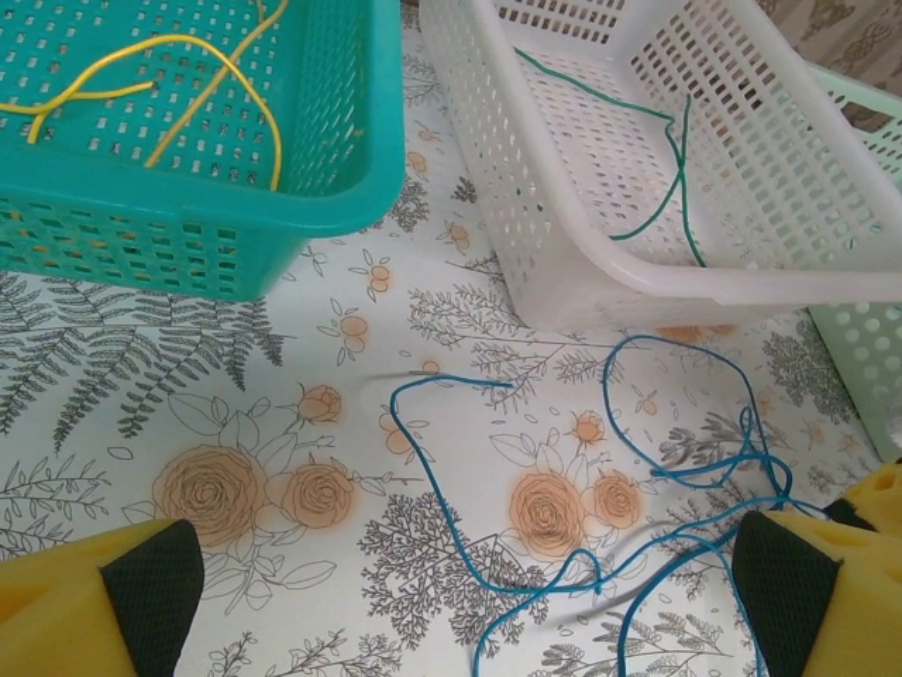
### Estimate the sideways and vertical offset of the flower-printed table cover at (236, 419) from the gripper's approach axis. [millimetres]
You'd move 93 mm left and 56 mm down.

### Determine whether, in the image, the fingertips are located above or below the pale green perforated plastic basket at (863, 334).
The fingertips appear below the pale green perforated plastic basket at (863, 334) in the image.

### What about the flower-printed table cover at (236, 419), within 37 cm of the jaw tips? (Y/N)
Y.

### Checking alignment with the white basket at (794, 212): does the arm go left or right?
right

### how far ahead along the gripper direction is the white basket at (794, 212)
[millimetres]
301 mm.

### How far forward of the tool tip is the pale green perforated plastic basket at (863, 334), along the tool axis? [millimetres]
274 mm forward.

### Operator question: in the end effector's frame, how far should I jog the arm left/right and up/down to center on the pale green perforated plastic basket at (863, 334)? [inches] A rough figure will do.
Shift 11 in right and 4 in down.

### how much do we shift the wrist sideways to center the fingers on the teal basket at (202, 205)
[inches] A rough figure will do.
Roughly 3 in left.

